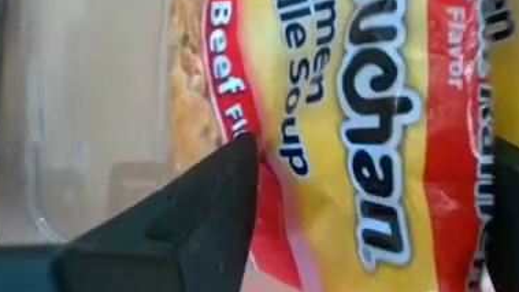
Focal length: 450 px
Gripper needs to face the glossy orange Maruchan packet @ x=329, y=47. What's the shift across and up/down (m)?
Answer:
left: 0.006 metres, then up: 0.030 metres
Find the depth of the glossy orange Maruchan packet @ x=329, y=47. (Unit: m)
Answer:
0.092 metres
